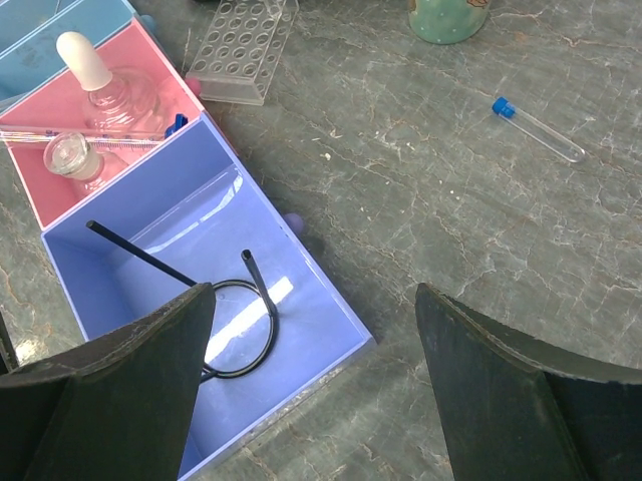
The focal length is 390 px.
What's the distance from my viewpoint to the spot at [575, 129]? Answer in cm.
32.9 centimetres

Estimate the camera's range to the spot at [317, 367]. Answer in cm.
30.7 centimetres

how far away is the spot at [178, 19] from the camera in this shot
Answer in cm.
47.3 centimetres

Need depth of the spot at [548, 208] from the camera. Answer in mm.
313 millimetres

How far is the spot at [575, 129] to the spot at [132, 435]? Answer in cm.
38.0 centimetres

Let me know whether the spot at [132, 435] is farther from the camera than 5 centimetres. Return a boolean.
true

